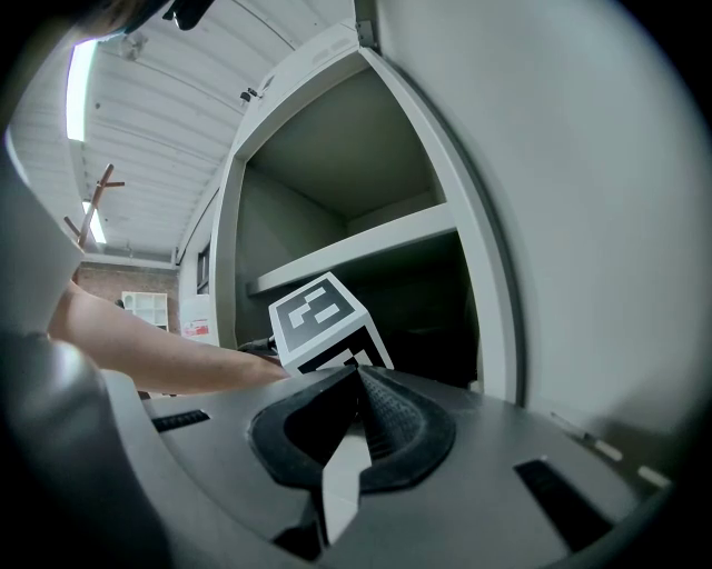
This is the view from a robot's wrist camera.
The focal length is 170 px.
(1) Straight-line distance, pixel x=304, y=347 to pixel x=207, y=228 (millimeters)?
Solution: about 3233 millimeters
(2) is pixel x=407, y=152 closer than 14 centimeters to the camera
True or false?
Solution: false
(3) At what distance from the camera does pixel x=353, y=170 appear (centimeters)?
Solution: about 33.1 centimeters
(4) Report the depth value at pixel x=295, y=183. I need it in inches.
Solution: about 13.2 inches
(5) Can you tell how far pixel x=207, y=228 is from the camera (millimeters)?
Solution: about 2083 millimeters
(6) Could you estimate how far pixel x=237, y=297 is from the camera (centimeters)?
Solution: about 21.1 centimeters
